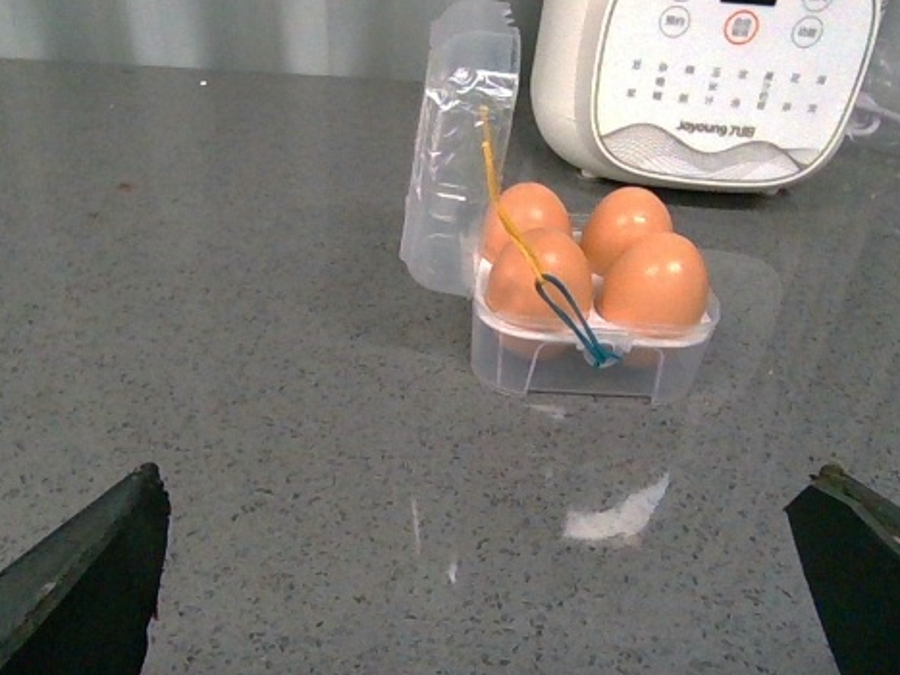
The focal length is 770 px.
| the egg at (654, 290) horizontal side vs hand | right |
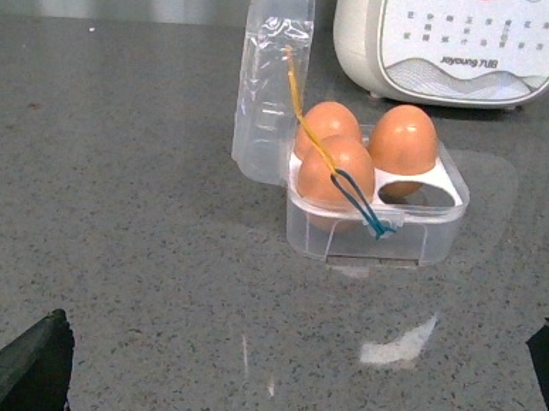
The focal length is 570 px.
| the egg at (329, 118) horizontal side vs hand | right |
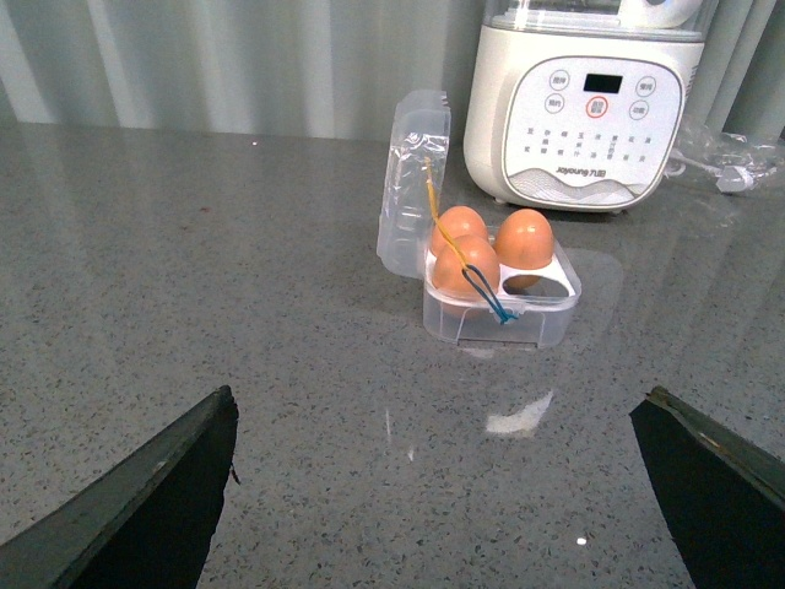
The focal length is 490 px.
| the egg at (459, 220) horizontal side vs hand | right |
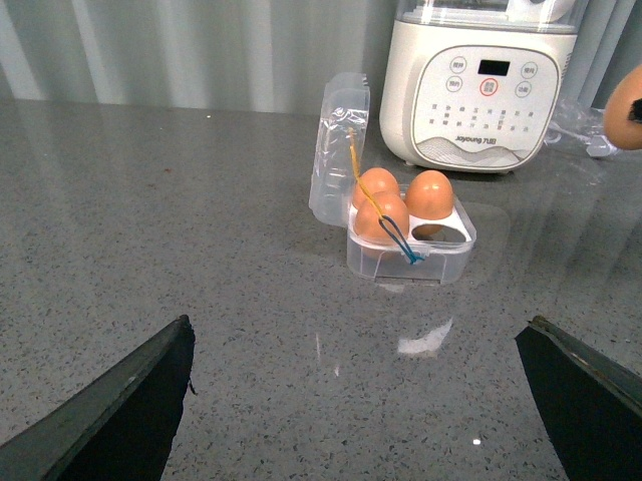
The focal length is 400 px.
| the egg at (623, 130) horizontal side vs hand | right |
